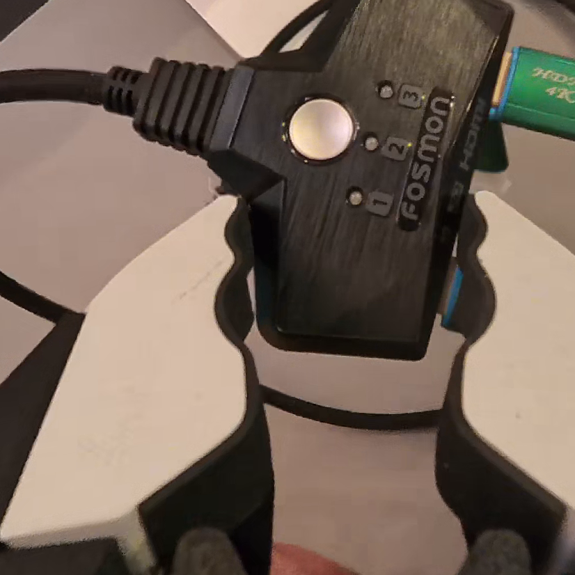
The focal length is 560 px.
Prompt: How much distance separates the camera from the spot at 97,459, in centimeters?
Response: The estimated depth of the spot at 97,459 from the camera is 7 cm.

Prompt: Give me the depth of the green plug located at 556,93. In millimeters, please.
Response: From where the picture was taken, the green plug located at 556,93 is about 122 mm away.

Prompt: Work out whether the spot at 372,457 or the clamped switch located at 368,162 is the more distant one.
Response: As for the spot at 372,457 and the clamped switch located at 368,162, the farther away is the spot at 372,457.

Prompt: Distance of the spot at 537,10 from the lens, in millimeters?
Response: Along the camera's viewing axis, the spot at 537,10 is 282 mm out.

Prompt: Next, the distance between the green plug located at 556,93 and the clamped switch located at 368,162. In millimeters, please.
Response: The real-world distance between the green plug located at 556,93 and the clamped switch located at 368,162 is approximately 48 mm.

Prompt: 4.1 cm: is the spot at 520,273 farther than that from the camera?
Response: yes

